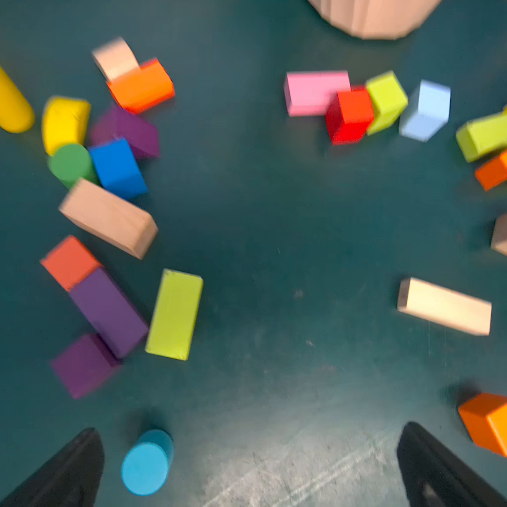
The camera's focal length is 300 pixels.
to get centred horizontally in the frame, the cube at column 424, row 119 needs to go left.
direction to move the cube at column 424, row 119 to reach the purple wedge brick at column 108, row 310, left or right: left
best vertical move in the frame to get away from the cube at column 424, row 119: down
